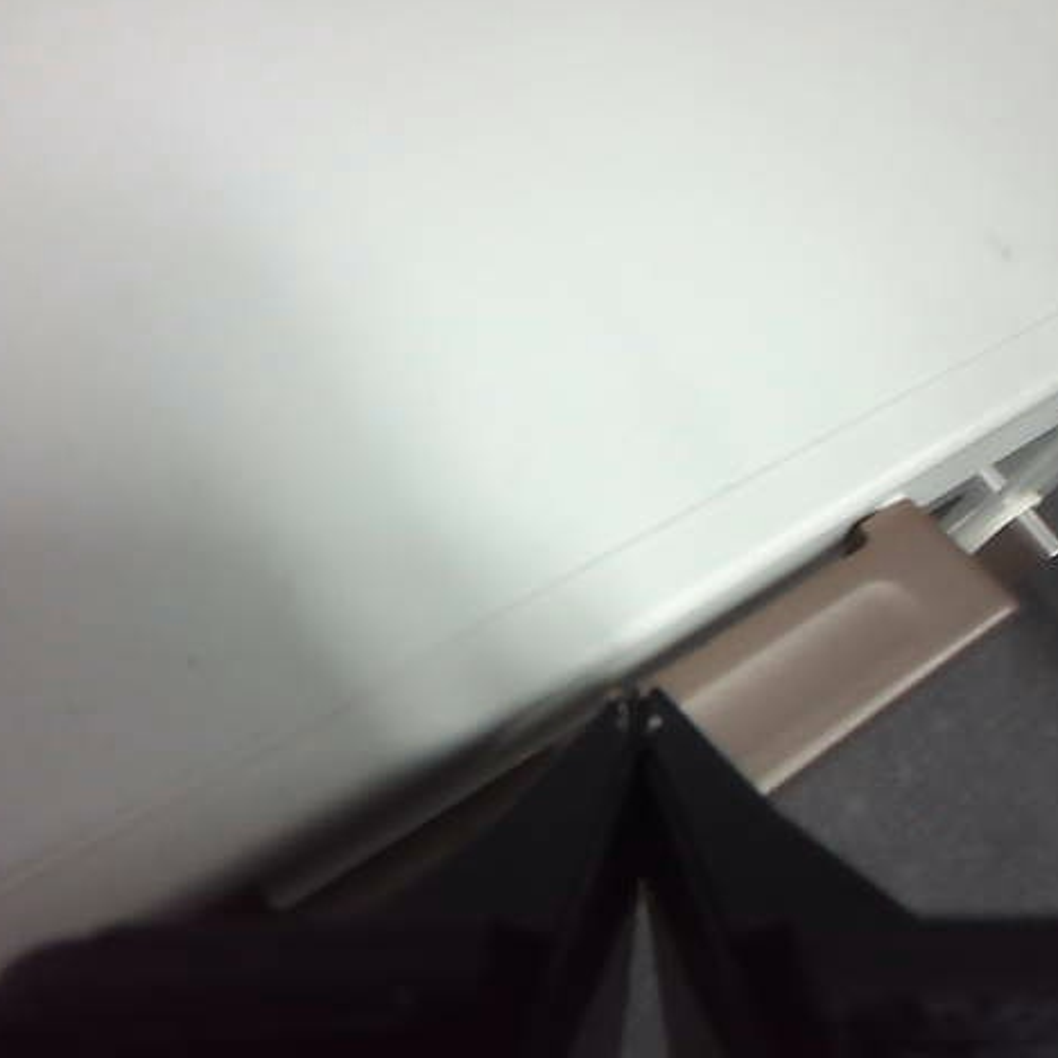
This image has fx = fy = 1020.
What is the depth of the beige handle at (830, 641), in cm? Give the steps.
True span ≈ 2.4 cm
Endpoints: (791, 588), (881, 709)
Span in the image = √((881 - 791)² + (709 - 588)²) = 151 px
Depth = focal length · true span / span in the image = 1020 · 2.4 / 151 = 16.2 cm
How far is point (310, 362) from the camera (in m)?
0.16
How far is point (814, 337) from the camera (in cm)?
18.0
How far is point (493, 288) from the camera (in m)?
0.17
